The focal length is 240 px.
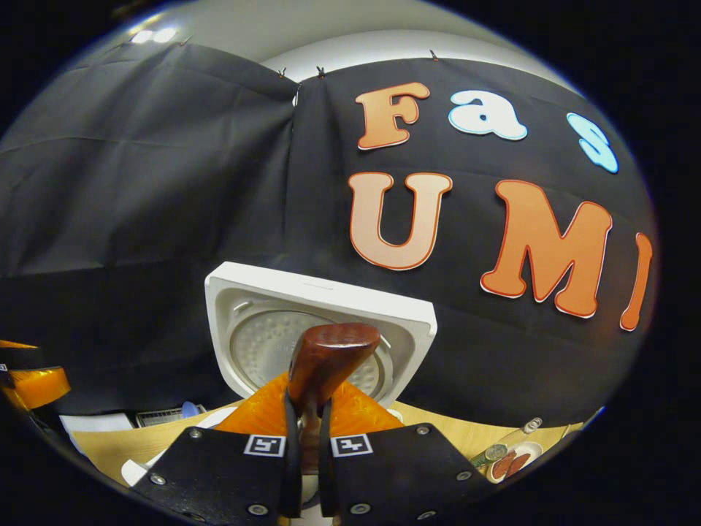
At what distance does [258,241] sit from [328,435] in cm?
81.1

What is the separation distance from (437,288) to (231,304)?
520 millimetres

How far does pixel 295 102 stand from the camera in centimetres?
84.1

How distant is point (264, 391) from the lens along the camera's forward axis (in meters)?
0.10

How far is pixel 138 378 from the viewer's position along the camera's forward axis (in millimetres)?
406

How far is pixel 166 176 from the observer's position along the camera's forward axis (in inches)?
17.77

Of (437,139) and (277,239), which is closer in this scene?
(437,139)

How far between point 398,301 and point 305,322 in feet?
0.29

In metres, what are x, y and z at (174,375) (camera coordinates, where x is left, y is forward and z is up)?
(0.559, 0.524, -0.431)

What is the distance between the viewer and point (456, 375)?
54.5 cm

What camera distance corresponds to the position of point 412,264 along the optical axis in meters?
0.63

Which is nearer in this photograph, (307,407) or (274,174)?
(307,407)

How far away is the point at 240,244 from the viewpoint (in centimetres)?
72.5

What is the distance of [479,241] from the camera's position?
523 mm

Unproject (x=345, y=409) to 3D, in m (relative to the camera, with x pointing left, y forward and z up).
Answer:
(-0.002, 0.091, -0.078)

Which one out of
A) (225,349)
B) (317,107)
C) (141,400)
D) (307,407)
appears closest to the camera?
(307,407)

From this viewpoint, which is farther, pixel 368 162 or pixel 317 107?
pixel 317 107

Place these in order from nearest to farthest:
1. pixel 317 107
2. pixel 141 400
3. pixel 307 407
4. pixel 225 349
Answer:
pixel 307 407, pixel 225 349, pixel 141 400, pixel 317 107

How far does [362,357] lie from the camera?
0.08 metres

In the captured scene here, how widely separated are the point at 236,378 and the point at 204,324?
20.12 inches

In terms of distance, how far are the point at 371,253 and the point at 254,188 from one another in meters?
0.48

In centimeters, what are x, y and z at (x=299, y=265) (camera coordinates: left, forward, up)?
(19.3, 88.0, -1.1)

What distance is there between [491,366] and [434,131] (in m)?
0.75
